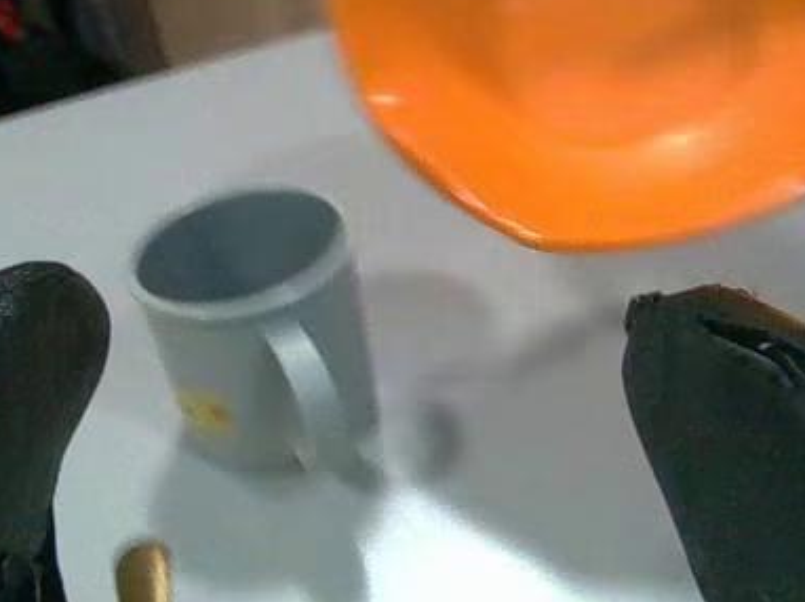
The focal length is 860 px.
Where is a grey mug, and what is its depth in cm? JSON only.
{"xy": [239, 320], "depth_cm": 26.9}
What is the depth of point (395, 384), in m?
0.348
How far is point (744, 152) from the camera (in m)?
0.255
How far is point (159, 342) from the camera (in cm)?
29.8
